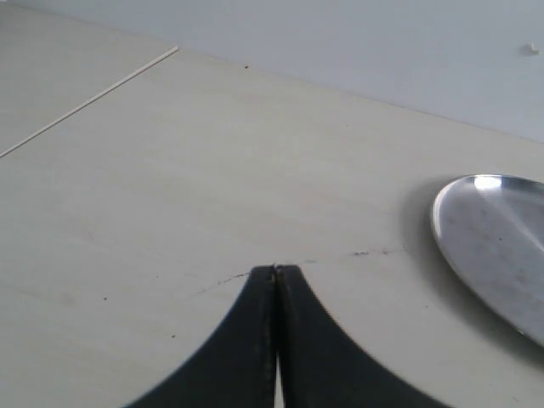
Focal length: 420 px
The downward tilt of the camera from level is 39°.
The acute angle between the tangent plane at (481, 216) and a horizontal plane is 4°.
